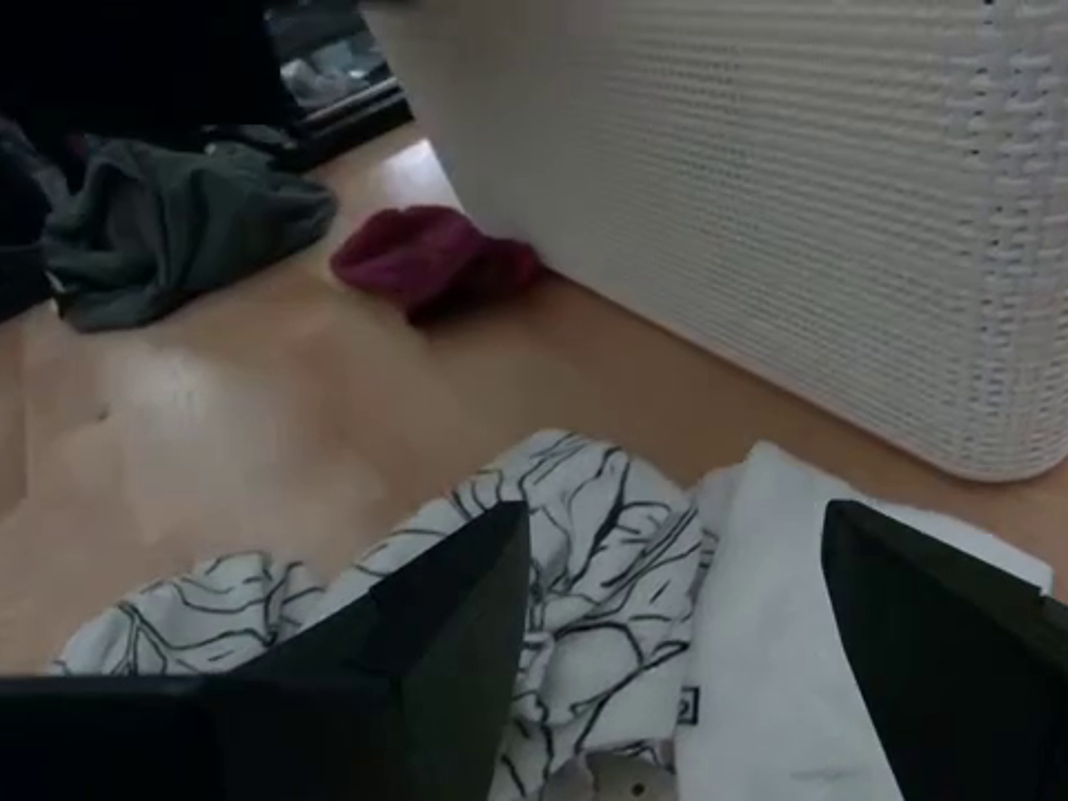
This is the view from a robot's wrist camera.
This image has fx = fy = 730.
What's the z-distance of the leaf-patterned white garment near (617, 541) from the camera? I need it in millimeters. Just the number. 166
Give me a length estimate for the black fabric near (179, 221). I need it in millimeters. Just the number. 153
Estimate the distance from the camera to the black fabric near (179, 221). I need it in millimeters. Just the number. 437
